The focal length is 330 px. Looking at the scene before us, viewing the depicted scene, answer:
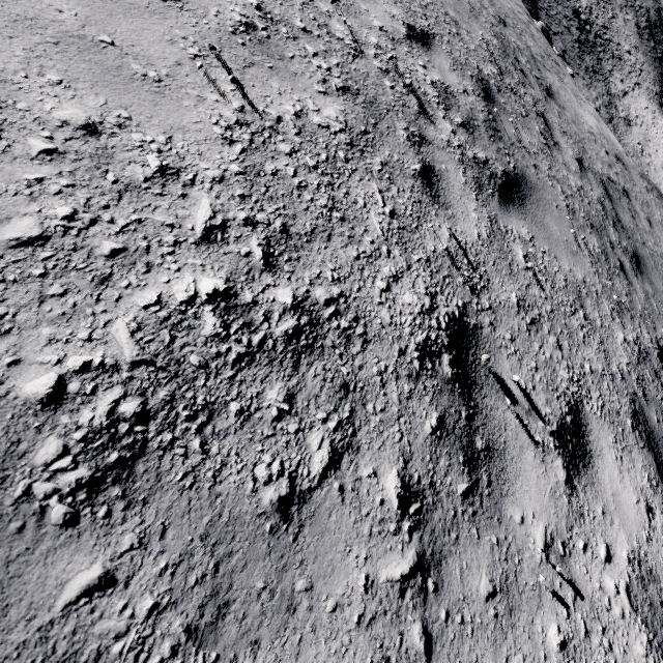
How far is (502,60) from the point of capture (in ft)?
17.9

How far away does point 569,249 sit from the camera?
3.54 m

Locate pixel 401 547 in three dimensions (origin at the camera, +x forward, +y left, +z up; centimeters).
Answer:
(124, -26, -81)

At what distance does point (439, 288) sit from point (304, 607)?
64.1 inches

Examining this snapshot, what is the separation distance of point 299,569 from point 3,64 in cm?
192

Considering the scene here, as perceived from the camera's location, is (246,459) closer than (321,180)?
Yes

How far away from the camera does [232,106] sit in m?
1.62

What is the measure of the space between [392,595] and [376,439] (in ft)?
1.69

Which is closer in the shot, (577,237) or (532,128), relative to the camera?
(577,237)

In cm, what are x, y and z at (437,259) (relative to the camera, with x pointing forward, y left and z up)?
(207, -66, 45)

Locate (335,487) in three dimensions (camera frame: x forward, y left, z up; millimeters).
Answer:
(1187, -13, -558)

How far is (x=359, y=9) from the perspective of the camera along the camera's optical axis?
9.65 ft

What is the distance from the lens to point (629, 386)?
2922 mm

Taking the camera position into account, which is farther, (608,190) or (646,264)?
(608,190)

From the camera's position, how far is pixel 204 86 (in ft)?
5.16

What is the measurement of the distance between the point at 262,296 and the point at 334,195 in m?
0.81

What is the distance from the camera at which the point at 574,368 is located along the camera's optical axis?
2.51m

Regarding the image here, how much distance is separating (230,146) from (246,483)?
1417 millimetres

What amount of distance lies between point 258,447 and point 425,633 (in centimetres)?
89

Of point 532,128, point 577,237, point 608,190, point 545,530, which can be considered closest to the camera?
point 545,530

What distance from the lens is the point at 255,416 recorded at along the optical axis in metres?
1.13

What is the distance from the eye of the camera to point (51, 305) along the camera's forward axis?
0.94 meters

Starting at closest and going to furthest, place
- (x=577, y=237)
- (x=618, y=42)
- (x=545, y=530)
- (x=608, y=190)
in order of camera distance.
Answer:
(x=545, y=530) < (x=577, y=237) < (x=608, y=190) < (x=618, y=42)
